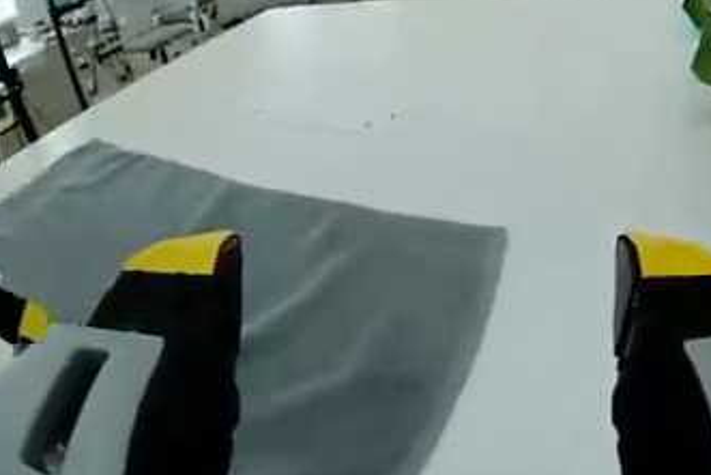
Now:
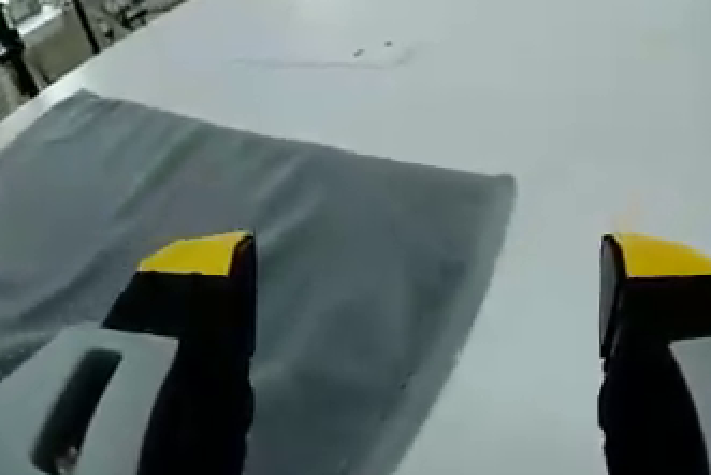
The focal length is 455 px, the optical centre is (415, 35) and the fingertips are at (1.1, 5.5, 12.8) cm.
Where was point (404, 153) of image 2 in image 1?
[415, 211]
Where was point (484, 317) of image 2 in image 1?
[485, 349]
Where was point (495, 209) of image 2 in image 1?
[491, 256]
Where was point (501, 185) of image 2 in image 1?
[495, 235]
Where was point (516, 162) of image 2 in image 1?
[505, 215]
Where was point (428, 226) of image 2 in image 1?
[434, 272]
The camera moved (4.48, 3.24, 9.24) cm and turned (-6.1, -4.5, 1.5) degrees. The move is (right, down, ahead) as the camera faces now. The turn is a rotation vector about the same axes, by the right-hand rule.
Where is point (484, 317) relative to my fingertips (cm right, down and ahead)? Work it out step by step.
In image 1: (485, 349)
Lens distortion: too large to triangulate
Depth ~ 18.9 cm
Right of the camera ~ 3.3 cm
Down from the camera ~ 13.7 cm
Offset = (right, down, depth) - fingertips = (3.3, 13.7, 18.9) - (1.1, 5.5, 12.8) = (2.2, 8.2, 6.1) cm
Would closing now pinch that exact spot? no
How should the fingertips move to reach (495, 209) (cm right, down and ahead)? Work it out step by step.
In image 1: (491, 256)
Lens distortion: too large to triangulate
Depth ~ 25.4 cm
Right of the camera ~ 4.8 cm
Down from the camera ~ 10.3 cm
Offset = (right, down, depth) - fingertips = (4.8, 10.3, 25.4) - (1.1, 5.5, 12.8) = (3.7, 4.8, 12.6) cm
Would closing now pinch that exact spot? no
